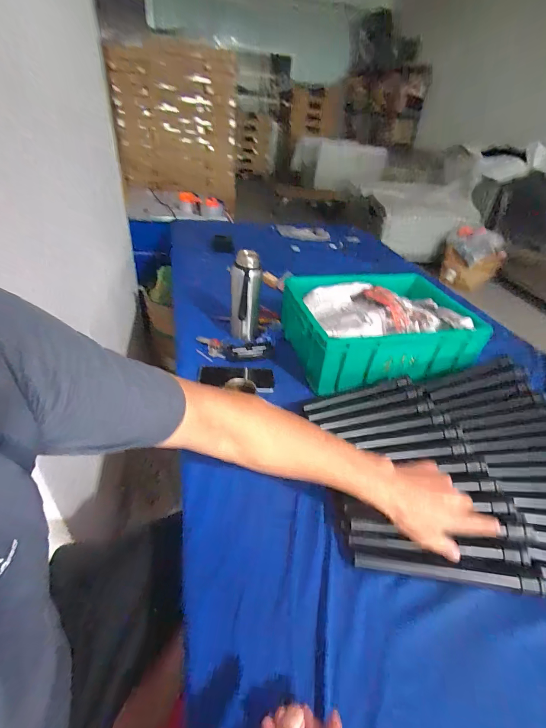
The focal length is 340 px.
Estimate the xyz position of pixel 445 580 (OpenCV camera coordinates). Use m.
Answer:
(0.224, 0.280, 0.445)

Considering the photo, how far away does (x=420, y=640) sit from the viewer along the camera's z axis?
40.7cm

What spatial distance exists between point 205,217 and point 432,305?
115.4 centimetres

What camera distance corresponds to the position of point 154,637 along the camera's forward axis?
0.463m

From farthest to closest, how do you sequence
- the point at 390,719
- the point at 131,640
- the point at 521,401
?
the point at 521,401 > the point at 131,640 > the point at 390,719

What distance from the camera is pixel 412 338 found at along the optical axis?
26.97 inches

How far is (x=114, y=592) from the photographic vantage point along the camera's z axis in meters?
0.484

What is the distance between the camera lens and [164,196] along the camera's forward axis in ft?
5.384

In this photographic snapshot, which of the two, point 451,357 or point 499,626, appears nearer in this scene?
point 499,626

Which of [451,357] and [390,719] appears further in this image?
[451,357]

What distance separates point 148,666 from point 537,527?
55.9 cm

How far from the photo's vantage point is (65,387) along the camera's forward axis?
27.0cm

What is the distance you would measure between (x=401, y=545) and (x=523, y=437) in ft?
1.087

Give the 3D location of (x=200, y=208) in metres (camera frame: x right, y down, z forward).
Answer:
(-0.341, -0.725, 1.605)

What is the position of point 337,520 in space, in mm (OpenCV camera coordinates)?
(94, 229, 502)

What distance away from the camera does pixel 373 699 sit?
37.1cm

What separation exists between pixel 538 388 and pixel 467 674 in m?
0.557

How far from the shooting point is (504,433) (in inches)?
24.54

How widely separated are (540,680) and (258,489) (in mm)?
389

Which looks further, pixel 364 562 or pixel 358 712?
pixel 364 562

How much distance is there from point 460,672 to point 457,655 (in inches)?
0.58

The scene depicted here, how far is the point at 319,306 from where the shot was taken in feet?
2.874

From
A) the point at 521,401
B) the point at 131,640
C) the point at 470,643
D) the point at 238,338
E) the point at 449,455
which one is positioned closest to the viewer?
the point at 470,643
